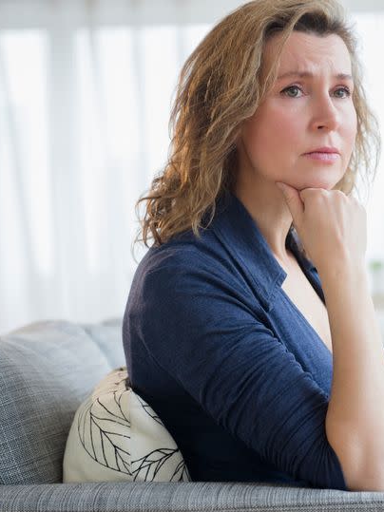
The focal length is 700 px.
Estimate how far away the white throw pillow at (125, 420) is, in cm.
105.5
